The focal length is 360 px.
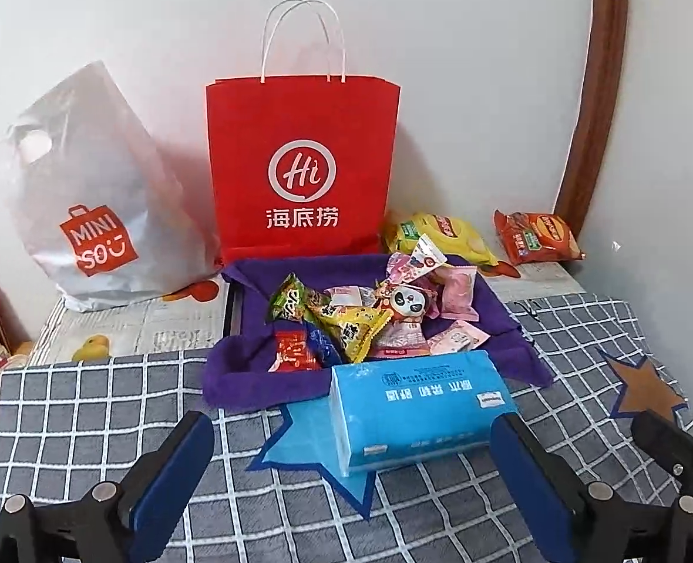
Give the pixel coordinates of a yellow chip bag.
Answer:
(441, 237)

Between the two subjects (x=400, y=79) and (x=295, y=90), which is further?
(x=400, y=79)

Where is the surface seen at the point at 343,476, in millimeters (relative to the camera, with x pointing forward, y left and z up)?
(278, 3, -167)

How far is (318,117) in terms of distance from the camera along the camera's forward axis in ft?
1.305

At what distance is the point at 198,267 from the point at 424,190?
0.408m

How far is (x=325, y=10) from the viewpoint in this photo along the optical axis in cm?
42.7

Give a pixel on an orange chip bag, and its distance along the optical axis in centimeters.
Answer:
(538, 237), 61.6 centimeters

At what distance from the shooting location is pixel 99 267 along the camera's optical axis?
386mm

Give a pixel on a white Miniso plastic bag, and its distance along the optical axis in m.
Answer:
[88, 201], 0.333 m

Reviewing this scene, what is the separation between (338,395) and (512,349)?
207 mm

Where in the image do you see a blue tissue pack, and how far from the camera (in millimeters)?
(417, 413), 271 millimeters

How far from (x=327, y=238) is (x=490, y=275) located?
27.6cm

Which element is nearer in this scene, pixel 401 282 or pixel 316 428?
pixel 316 428

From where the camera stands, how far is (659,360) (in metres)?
0.473

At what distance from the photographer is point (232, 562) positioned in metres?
0.201

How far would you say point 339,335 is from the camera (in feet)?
1.259

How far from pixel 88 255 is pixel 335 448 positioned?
379 mm

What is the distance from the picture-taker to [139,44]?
0.384m

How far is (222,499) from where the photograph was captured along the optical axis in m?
0.247

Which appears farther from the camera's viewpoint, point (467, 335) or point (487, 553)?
point (467, 335)

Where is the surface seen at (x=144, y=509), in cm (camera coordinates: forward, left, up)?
(5.9, 4.6, -5.0)

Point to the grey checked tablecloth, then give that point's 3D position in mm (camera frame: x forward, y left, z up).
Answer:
(300, 554), at (214, 36, -204)

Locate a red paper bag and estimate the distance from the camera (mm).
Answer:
(303, 166), 433 mm
